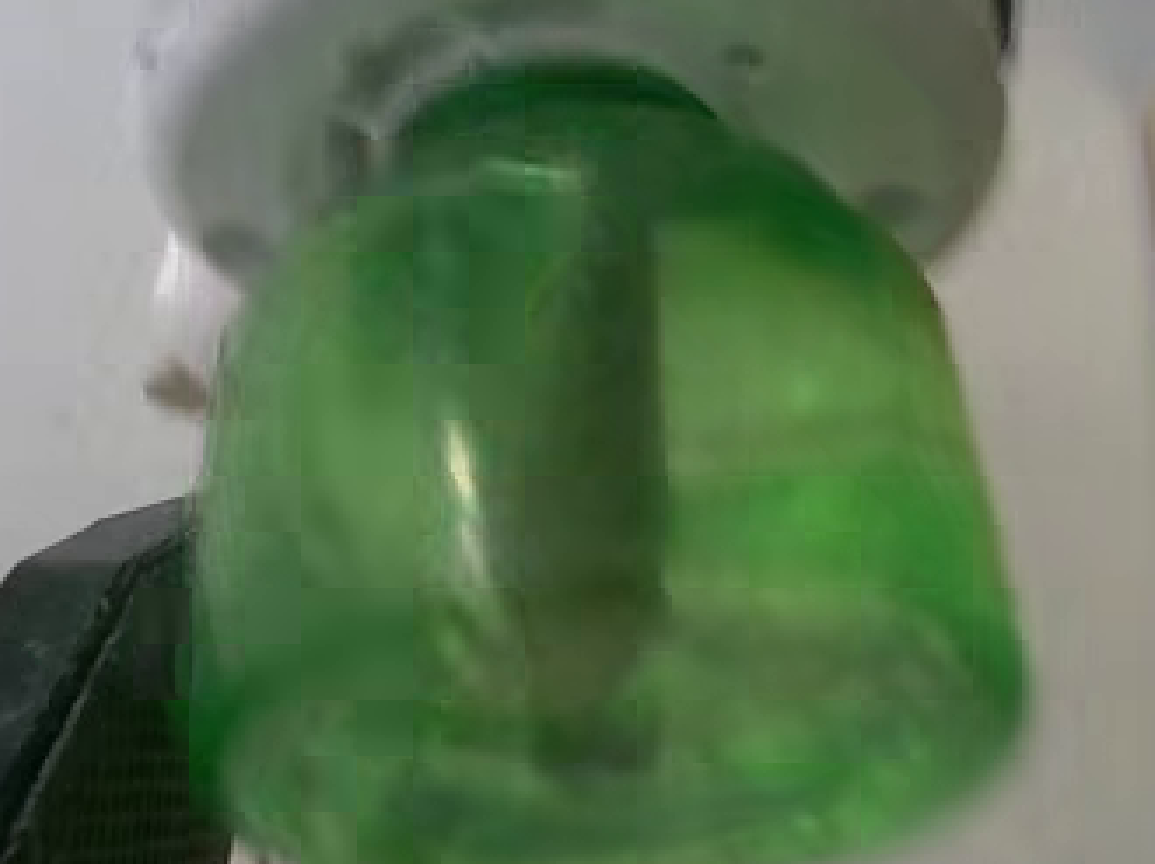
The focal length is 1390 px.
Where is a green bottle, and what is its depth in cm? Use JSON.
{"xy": [603, 575], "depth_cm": 6.5}
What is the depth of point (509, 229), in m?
0.072
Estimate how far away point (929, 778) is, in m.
0.077
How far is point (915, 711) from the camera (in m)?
0.073
